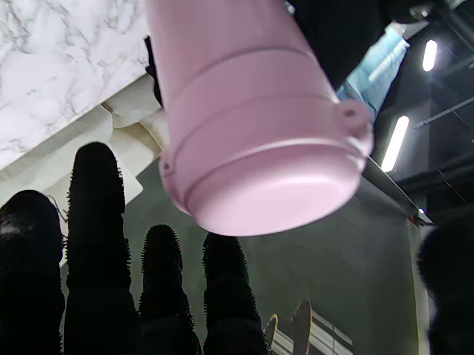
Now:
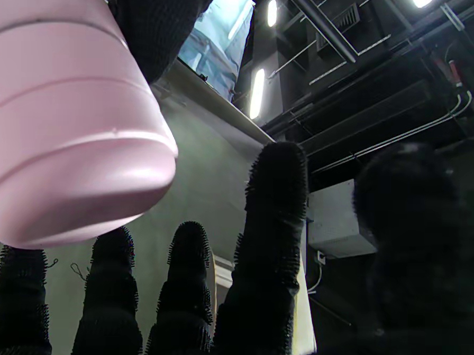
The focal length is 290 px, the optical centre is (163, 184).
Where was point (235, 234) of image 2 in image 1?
[342, 296]
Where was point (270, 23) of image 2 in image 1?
[426, 67]
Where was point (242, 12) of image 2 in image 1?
[391, 54]
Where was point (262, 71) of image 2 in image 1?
[405, 119]
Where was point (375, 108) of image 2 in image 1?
out of view
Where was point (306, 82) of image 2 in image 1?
[468, 138]
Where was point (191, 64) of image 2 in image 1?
hidden
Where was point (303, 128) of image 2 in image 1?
[454, 192]
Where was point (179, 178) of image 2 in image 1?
hidden
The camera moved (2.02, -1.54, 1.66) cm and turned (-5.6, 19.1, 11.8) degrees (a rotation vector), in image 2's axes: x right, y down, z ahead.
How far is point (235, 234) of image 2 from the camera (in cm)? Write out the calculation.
Match in image 1: (342, 296)
Lens distortion: small
Without the rotation = (342, 296) rotated by (5.6, -19.1, -11.8) degrees = (238, 228)
Parallax in y = 228 − 234 = -6 px, too small to triangulate
Depth by eye ≈ 90.7 cm
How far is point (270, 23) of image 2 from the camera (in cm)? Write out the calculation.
Match in image 1: (426, 67)
Lens distortion: small
Without the rotation = (426, 67) rotated by (5.6, -19.1, -11.8) degrees = (269, 23)
Parallax in x = 269 − 270 = -1 px, too small to triangulate
Depth by eye ≈ 380.5 cm
